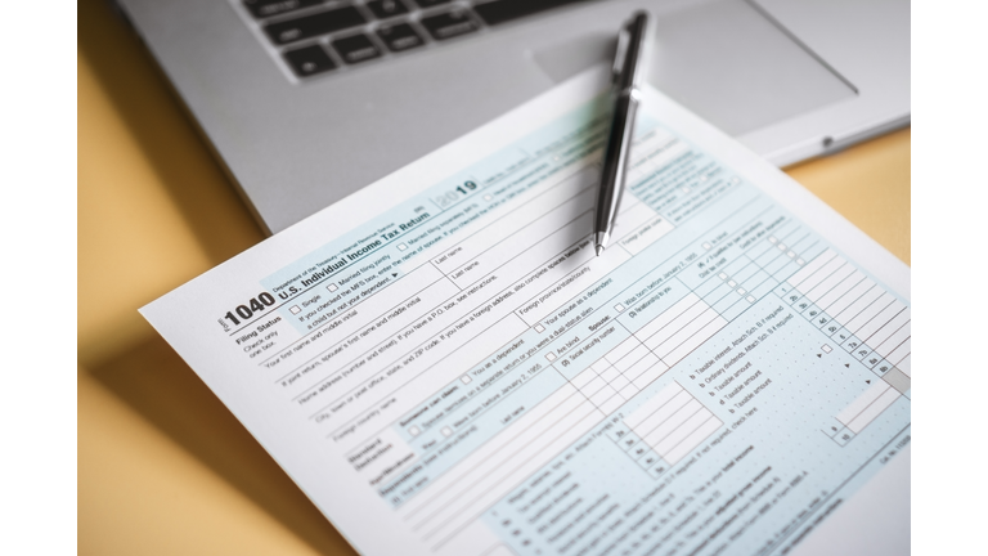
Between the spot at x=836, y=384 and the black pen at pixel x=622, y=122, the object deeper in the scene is the black pen at pixel x=622, y=122.
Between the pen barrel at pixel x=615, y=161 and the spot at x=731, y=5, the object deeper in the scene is the spot at x=731, y=5.
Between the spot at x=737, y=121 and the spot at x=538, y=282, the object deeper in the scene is the spot at x=737, y=121.
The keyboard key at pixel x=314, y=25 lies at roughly 16.2 inches from the camera.
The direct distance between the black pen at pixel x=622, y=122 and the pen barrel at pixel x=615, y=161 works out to 0.9 inches.
